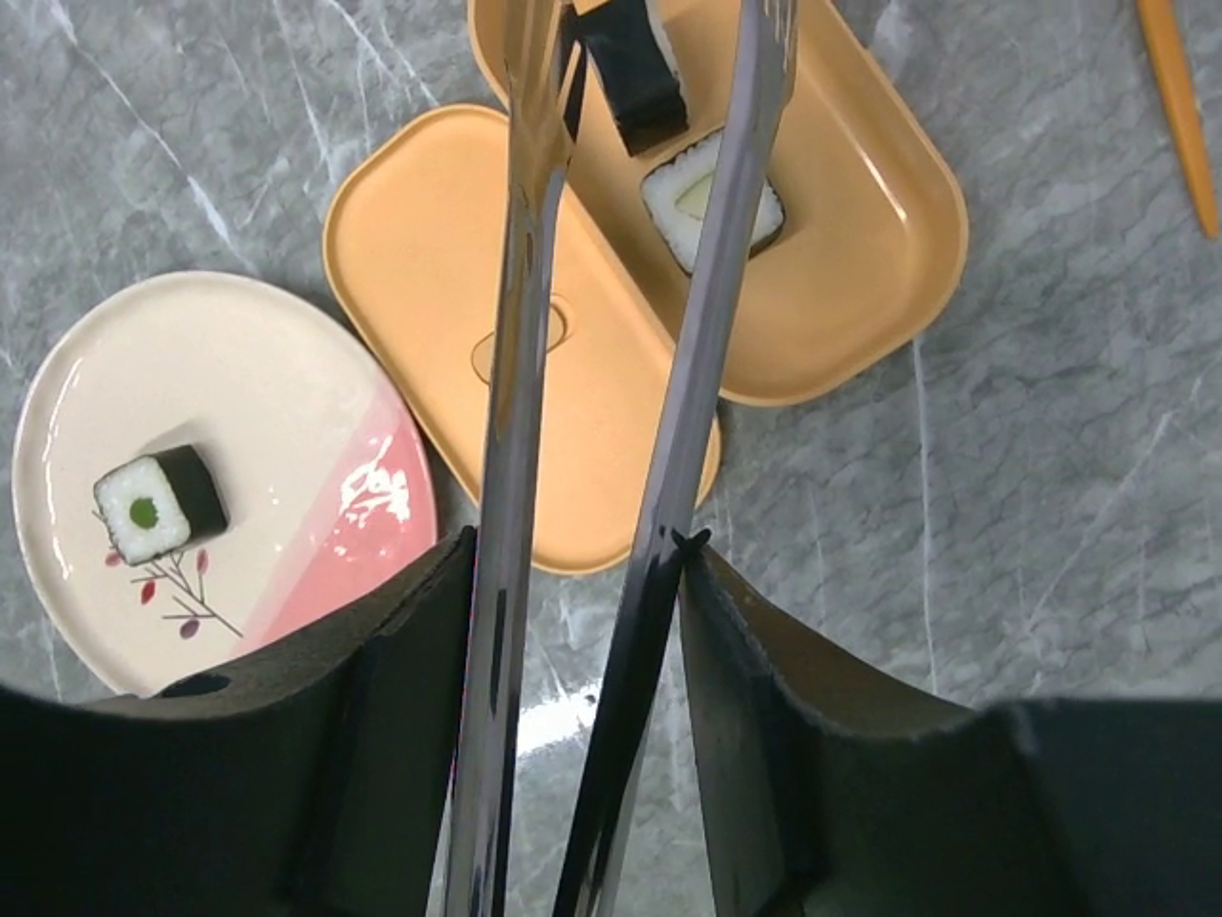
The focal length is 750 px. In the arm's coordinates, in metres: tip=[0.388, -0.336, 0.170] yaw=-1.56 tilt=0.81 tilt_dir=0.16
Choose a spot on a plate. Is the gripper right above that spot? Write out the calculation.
Plate: at (222, 363)
Where the gripper would land: (653, 476)
Gap right in the picture ~ -0.188 m
Gap up in the picture ~ 0.044 m
Picture right, in the arm's axes = (cos(yaw), sin(yaw)) = (cos(-1.56), sin(-1.56)) = (0.011, -1.000)
Picture up, in the arm's axes = (-sin(yaw), cos(yaw)) = (1.000, 0.011)
Move = gap right * picture right + gap up * picture up = -0.188 * (0.011, -1.000) + 0.044 * (1.000, 0.011) = (0.042, 0.188) m
New position = tip + move = (0.388, -0.336) + (0.042, 0.188) = (0.430, -0.148) m
Length of the move = sqrt(0.042**2 + 0.188**2) = 0.193 m
Lined up (within 0.02 m)? 0.193 >= 0.02, so no
